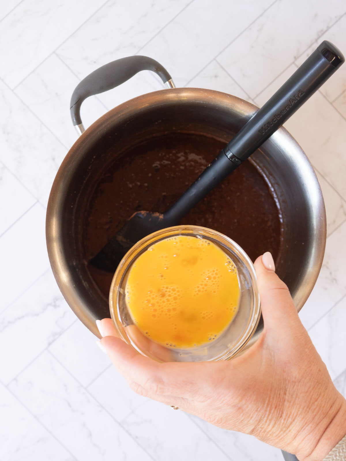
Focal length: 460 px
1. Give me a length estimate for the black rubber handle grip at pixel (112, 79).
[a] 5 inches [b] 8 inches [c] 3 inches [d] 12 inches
[c] 3 inches
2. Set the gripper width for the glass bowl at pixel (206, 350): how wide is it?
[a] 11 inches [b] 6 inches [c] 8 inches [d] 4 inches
[d] 4 inches
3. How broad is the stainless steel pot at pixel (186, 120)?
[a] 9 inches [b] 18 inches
[a] 9 inches
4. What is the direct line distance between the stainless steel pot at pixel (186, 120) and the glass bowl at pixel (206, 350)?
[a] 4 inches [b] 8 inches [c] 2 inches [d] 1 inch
[b] 8 inches
